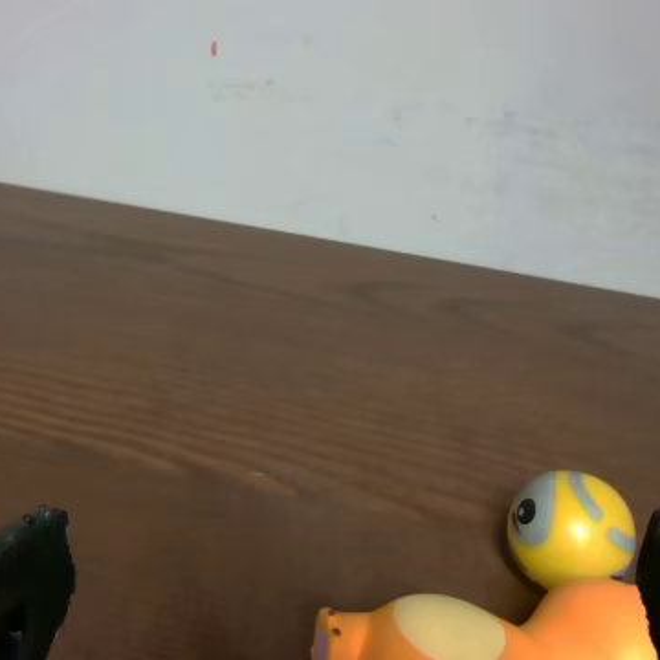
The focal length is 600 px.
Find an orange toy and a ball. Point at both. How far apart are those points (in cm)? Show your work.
Orange toy: pixel (589, 624), depth: about 21.3 cm
Ball: pixel (569, 521), depth: about 26.4 cm
Gap across the image: about 2.4 cm
Depth gap = 26.4 - 21.3 = 5.1 cm
Straight-line distance = sqrt(gap across the image^2 + depth gap^2) = sqrt(2.4^2 + 5.1^2) = 5.6 cm
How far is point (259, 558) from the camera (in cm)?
28.9
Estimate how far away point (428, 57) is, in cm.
52.3
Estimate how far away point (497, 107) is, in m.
0.53
